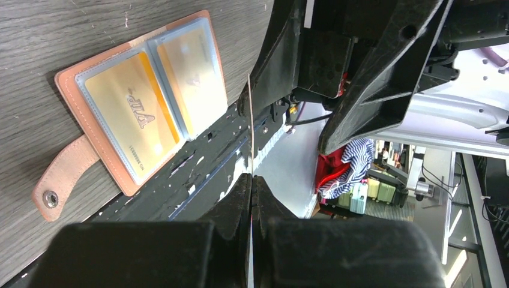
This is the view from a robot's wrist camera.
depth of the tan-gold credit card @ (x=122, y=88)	7.2 inches
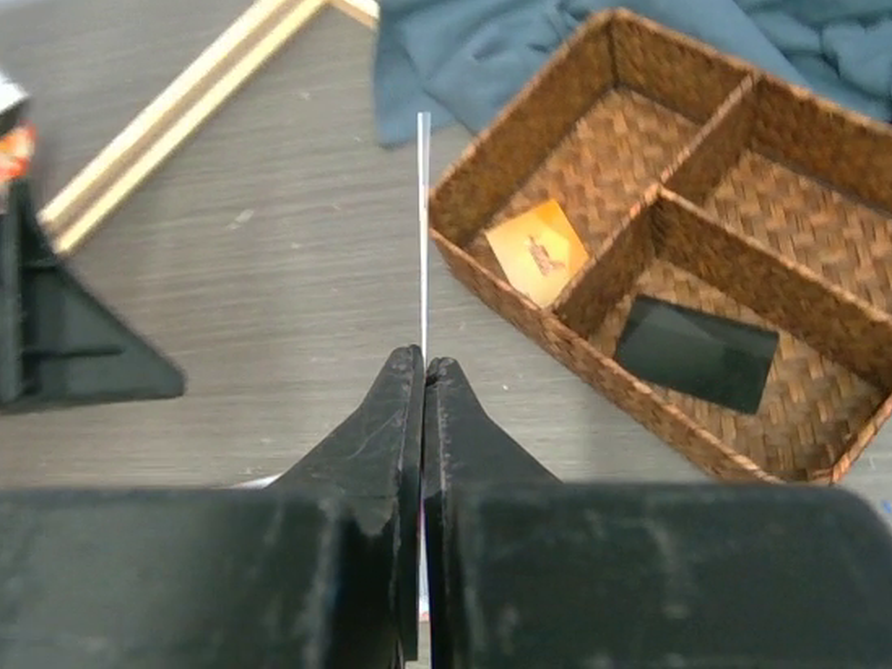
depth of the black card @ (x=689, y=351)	16.3 inches
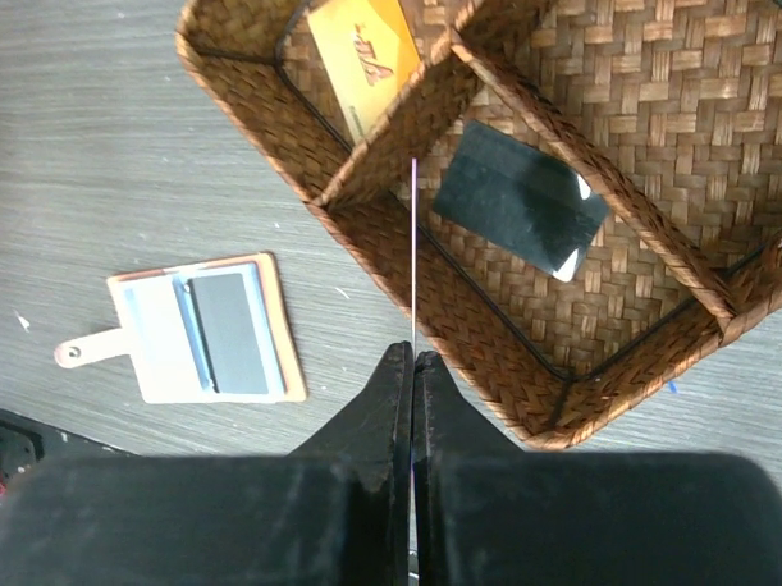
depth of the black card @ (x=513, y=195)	11.4 inches
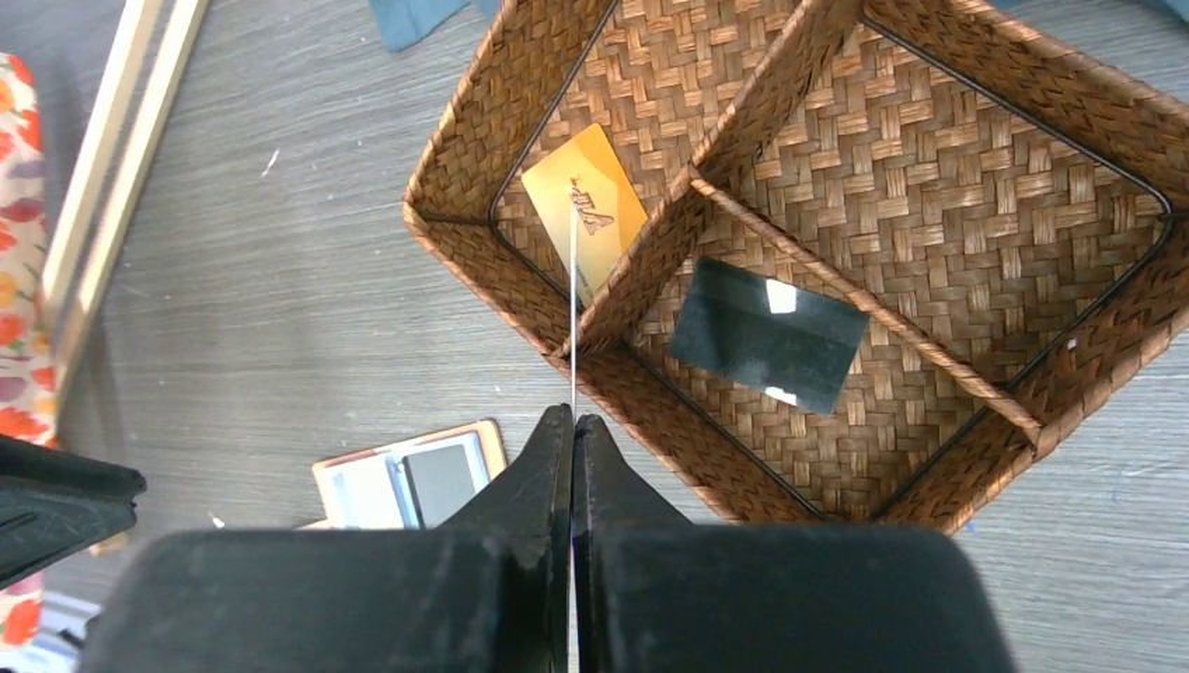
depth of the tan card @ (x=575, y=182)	12.8 inches
